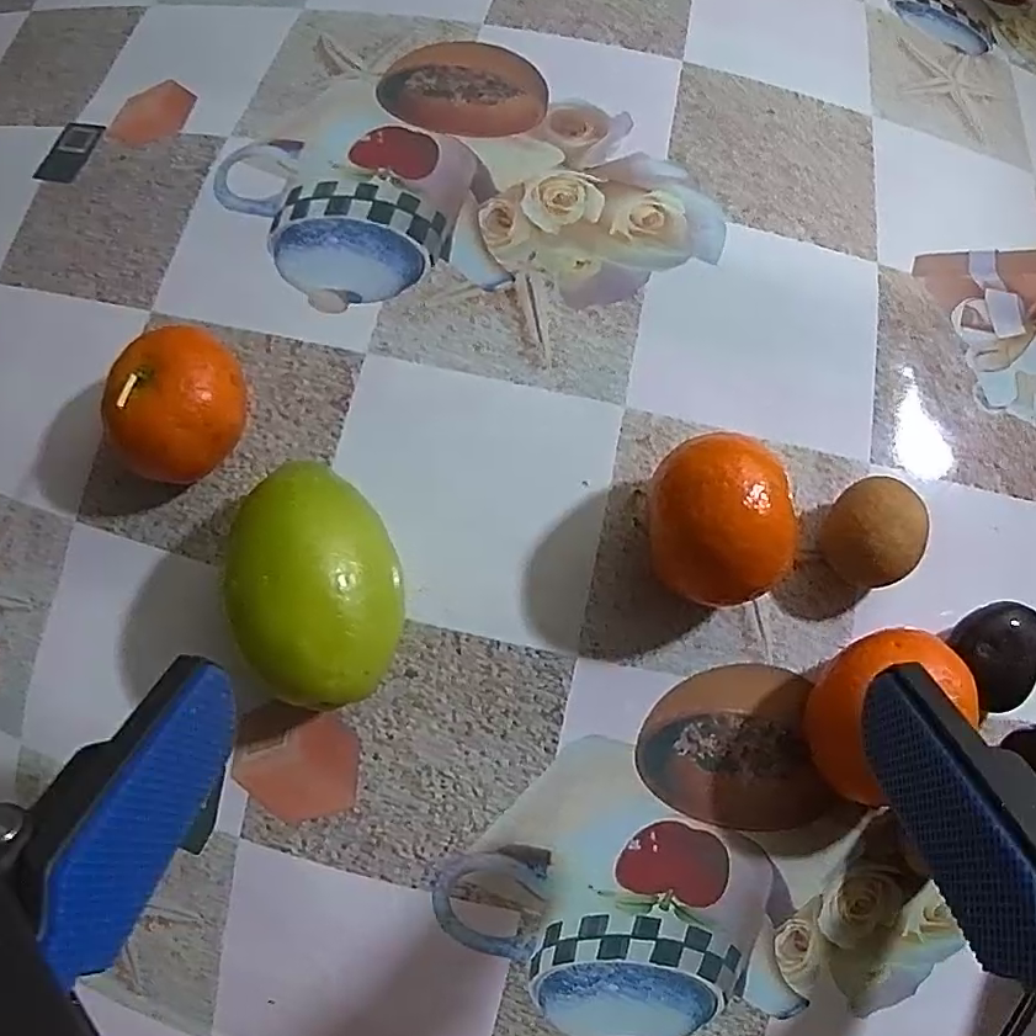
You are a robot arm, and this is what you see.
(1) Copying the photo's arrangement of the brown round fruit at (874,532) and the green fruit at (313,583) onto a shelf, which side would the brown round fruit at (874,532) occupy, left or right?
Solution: right
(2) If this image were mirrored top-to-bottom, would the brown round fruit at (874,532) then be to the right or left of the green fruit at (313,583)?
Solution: right
